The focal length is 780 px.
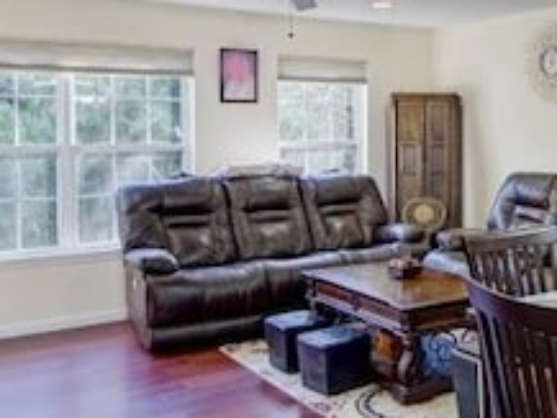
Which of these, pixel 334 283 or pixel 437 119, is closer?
pixel 334 283

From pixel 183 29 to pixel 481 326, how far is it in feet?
16.3

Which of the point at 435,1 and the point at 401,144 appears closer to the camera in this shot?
the point at 435,1

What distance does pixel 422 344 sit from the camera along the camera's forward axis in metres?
4.20

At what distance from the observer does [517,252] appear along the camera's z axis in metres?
2.67

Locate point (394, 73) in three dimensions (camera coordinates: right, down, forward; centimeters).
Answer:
(108, -128, 731)

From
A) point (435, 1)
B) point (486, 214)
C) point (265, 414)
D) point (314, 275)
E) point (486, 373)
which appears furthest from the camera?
point (486, 214)

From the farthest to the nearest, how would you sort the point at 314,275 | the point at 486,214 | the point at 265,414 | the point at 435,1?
1. the point at 486,214
2. the point at 435,1
3. the point at 314,275
4. the point at 265,414

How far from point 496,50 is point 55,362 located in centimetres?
412

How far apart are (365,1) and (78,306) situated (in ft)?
9.92

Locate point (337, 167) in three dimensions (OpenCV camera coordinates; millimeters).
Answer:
(555, -378, 7320)

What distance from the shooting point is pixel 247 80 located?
6648mm

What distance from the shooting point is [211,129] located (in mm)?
6567

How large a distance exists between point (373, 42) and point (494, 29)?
1154 mm

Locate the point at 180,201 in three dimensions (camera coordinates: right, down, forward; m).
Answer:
(-0.65, -0.07, 5.99)

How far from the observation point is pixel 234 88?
21.7 feet

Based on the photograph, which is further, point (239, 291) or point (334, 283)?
point (239, 291)

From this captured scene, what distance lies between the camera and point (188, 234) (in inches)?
234

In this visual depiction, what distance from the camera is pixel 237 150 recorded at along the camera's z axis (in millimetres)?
6684

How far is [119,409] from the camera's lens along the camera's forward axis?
437 centimetres

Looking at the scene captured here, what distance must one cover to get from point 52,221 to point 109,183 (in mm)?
460

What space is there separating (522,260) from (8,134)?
4.41 meters

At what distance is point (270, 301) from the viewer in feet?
18.1
